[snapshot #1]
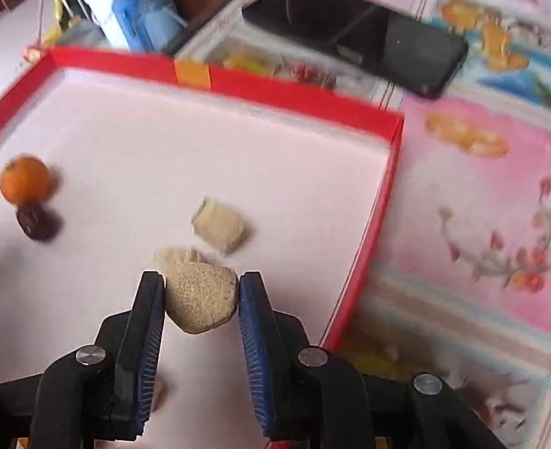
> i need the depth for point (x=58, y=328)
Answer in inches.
6.2 inches or so.
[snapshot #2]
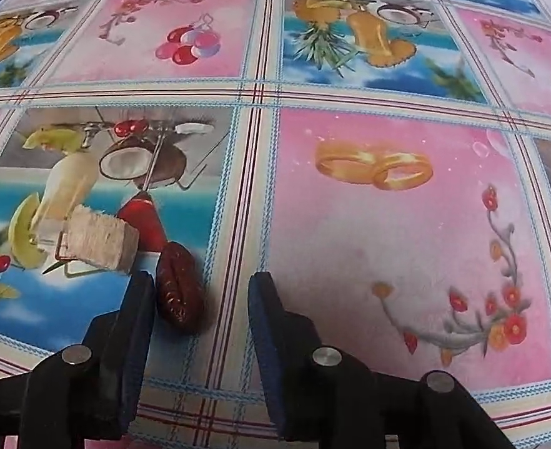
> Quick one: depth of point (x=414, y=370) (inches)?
Looks like 4.6 inches.
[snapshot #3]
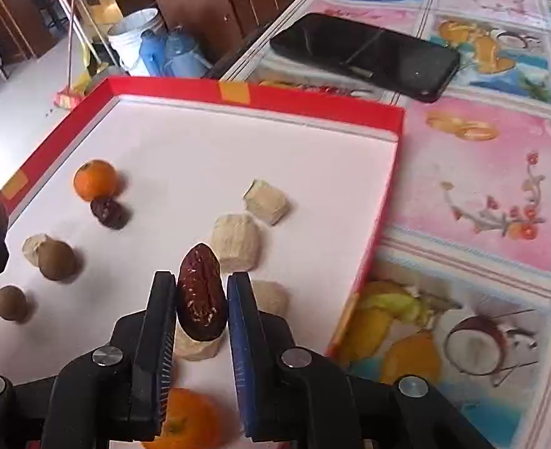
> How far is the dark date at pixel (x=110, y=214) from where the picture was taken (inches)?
The camera is 8.7 inches from the dark date at pixel (x=110, y=214).
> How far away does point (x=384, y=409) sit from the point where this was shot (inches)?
Depth: 2.8 inches.
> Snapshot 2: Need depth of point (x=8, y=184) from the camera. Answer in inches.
6.0 inches.
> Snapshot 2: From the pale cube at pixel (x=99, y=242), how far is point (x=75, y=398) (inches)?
They're about 2.4 inches apart.
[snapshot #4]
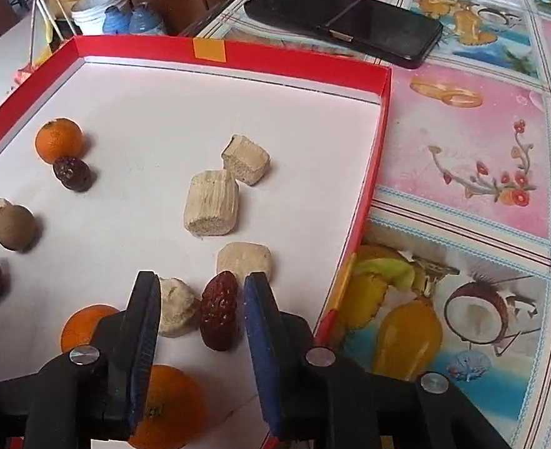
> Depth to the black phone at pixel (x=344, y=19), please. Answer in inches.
10.9 inches, roughly.
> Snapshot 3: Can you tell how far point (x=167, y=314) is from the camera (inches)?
The depth is 3.5 inches.
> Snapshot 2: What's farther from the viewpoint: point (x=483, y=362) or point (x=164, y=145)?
The farther one is point (x=164, y=145).
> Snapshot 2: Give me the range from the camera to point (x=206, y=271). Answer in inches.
It's about 5.3 inches away.
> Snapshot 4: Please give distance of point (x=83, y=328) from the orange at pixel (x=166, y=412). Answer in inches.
They're about 1.8 inches apart.
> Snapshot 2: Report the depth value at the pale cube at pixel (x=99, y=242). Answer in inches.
It's 4.6 inches away.
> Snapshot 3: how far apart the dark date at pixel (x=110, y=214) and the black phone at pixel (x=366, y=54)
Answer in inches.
It comes to 9.3 inches.
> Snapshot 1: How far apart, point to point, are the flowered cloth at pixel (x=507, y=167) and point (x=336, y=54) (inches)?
Somewhere around 5.2 inches.
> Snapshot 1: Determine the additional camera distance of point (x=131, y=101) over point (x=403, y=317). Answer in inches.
Depth difference is 2.7 inches.
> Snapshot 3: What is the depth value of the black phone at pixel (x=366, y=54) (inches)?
Maybe 11.5 inches.
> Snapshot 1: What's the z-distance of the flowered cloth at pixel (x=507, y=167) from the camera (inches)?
7.4 inches, roughly.
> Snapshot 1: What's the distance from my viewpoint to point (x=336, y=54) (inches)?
About 9.5 inches from the camera.
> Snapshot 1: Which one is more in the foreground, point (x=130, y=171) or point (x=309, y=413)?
That's point (x=309, y=413).
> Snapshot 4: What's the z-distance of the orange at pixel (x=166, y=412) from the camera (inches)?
Maybe 4.5 inches.
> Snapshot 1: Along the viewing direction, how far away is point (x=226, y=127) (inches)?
Estimated at 8.2 inches.
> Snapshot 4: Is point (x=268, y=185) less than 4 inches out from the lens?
No
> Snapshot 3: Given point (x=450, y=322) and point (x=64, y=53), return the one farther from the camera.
Point (x=64, y=53) sits farther back.
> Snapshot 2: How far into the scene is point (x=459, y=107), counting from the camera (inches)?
Estimated at 7.3 inches.
